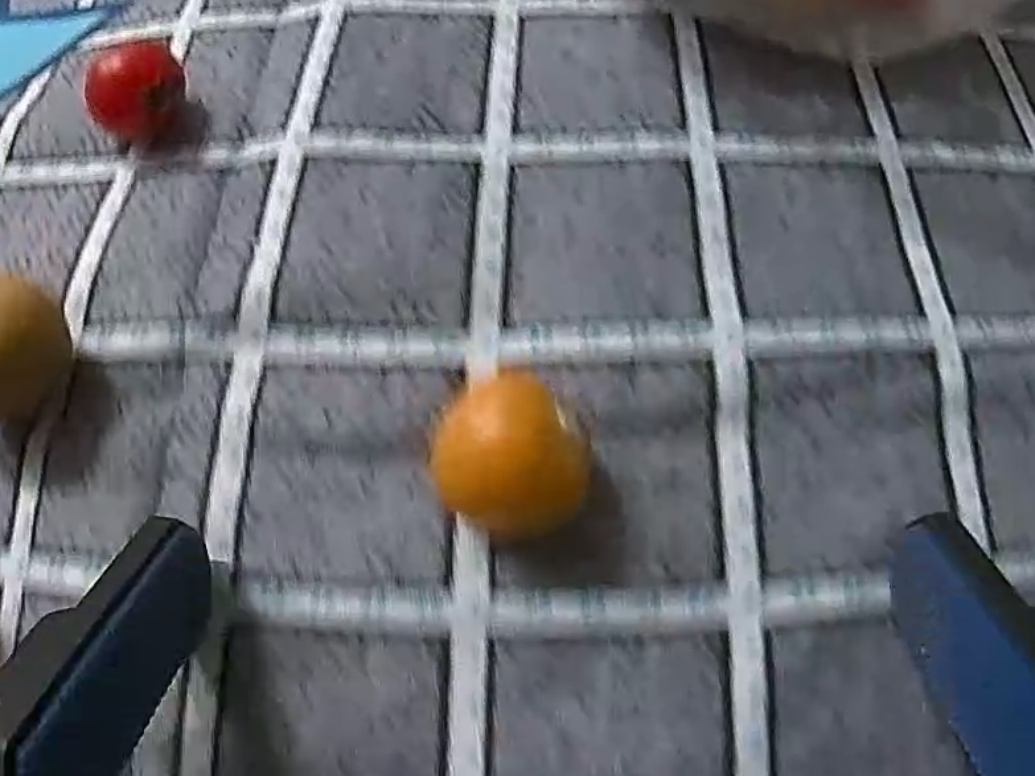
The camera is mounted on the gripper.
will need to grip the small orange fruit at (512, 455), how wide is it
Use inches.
About 0.8 in.
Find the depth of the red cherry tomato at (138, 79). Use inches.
About 5.7 in.
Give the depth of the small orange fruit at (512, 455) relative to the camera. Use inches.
About 4.1 in.
